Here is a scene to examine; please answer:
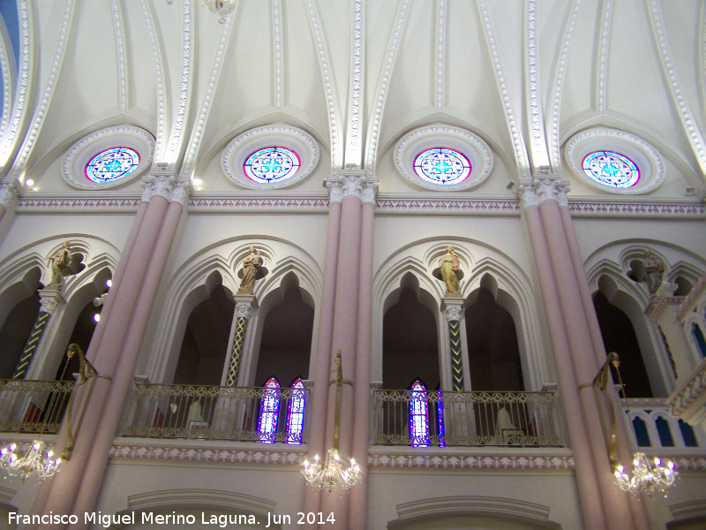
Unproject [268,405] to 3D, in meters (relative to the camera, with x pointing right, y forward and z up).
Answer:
(-1.94, 14.07, -3.23)

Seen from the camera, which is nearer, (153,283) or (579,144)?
(153,283)

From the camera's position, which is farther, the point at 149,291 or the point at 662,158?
the point at 662,158

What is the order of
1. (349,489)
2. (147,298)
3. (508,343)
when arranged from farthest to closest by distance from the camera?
(508,343) → (147,298) → (349,489)

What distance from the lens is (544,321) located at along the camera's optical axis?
1107 centimetres

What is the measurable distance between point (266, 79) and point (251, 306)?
6.46 metres

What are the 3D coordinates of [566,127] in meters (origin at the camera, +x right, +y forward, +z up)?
(5.19, 14.84, 3.34)

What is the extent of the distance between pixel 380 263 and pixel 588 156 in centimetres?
615

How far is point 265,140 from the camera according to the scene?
15.4m

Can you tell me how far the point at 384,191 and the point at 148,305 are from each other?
5811mm

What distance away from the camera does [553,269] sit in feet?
37.2

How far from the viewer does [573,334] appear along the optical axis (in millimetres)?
10266

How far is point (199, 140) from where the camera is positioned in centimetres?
1423

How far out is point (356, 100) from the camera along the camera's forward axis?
46.6ft

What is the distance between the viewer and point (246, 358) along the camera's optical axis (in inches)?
443

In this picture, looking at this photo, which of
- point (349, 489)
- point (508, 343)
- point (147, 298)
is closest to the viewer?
point (349, 489)

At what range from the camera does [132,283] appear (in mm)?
11211

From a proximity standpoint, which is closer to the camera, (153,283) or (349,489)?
(349,489)

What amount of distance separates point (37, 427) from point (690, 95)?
49.7 ft

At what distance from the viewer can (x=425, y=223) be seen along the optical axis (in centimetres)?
1305

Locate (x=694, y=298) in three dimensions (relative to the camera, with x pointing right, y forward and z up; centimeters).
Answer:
(407, 727, -39)

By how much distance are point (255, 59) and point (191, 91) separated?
1.82 m

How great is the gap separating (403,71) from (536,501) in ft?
33.5
